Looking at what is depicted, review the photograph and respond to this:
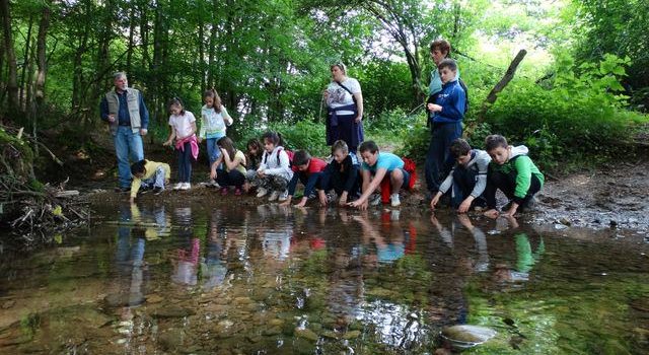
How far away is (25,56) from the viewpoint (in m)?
14.7

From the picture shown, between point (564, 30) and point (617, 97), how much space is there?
12.6 meters

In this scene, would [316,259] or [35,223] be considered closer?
[316,259]

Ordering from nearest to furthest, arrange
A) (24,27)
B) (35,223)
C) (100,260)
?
(100,260)
(35,223)
(24,27)

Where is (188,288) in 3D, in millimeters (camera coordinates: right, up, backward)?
(-748, -609, -2527)

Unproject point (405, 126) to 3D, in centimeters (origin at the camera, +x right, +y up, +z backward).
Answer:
(252, 160, -1441)

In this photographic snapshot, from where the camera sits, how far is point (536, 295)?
97.0 inches

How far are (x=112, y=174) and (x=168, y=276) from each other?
1008cm

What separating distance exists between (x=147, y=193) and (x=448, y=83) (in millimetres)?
5518

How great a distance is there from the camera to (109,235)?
4.24 meters

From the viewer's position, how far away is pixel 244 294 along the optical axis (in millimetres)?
2439

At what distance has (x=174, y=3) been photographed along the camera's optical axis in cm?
1081

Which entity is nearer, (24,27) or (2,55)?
(2,55)

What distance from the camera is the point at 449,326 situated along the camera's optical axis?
2014 millimetres

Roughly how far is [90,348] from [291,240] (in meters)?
2.39

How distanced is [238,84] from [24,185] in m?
7.50

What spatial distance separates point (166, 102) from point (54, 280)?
10.3 m

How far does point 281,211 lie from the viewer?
6.48 m

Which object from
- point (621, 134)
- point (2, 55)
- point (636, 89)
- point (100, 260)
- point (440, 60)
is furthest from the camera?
point (2, 55)

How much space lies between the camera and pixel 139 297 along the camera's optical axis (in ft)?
7.72

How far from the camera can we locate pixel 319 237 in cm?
422

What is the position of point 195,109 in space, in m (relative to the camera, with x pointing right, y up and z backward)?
(-3.36, 1.78, -11.98)

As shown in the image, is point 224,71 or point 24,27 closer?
point 224,71
